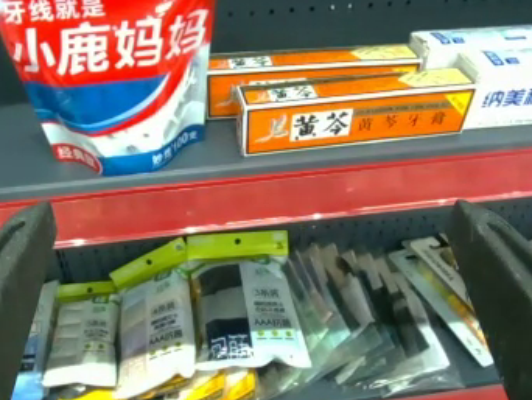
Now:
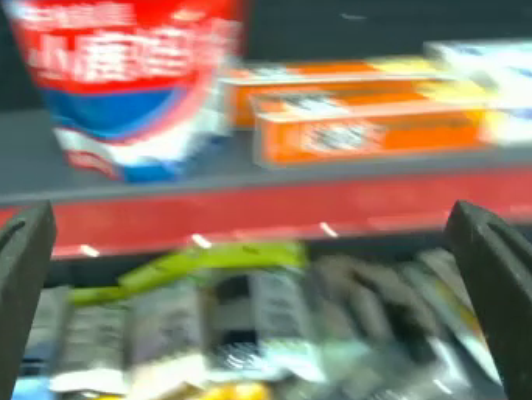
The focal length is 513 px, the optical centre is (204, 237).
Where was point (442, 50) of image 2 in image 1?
[423, 36]
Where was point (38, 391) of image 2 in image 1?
[28, 386]
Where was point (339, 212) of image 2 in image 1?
[325, 200]
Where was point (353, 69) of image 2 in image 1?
[331, 56]
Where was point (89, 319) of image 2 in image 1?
[79, 314]
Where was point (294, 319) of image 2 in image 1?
[283, 308]
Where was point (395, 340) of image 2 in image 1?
[385, 327]
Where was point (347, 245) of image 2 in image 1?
[331, 231]
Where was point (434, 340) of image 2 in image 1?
[424, 327]
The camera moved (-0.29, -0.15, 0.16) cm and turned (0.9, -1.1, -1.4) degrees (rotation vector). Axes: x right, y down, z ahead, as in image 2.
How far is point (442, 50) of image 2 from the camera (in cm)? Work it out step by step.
Match in image 1: (423, 36)
Lens distortion: small
Without the rotation = (423, 36) rotated by (-0.9, 1.1, 1.4) degrees = (438, 49)
Parallax in x = 438 - 442 = -4 px, too small to triangulate
Depth ≈ 42.8 cm
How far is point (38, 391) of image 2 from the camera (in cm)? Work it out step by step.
Match in image 1: (28, 386)
Lens distortion: small
Without the rotation = (28, 386) rotated by (-0.9, 1.1, 1.4) degrees = (34, 390)
Parallax in x = 34 - 38 = -4 px, too small to triangulate
Depth ≈ 69.4 cm
